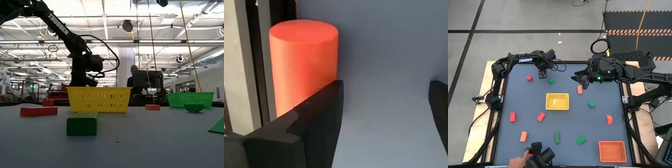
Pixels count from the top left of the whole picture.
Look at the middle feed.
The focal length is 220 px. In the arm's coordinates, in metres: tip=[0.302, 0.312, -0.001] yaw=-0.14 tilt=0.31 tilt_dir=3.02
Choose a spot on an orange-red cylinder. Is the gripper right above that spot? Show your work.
Orange-red cylinder: pixel (303, 66)
Going straight down, the gripper lands at: (388, 90)
Offset right in the image ≈ -0.032 m
Offset up in the image ≈ 0.019 m
Image right, in the arm's axes = (cos(yaw), sin(yaw)) = (cos(-0.14), sin(-0.14)) = (0.990, -0.140)
Image up, in the arm's axes = (-sin(yaw), cos(yaw)) = (0.140, 0.990)
Move = offset right × image right + offset up × image up = -0.032 × (0.990, -0.140) + 0.019 × (0.140, 0.990) = (-0.029, 0.023) m
Goal = tip + move = (0.302, 0.312) + (-0.029, 0.023) = (0.273, 0.335) m
Length of the move = √((-0.029)² + 0.023²) = 0.037 m
Lined up (within 0.02 m)? 0.037 ≥ 0.02, so no
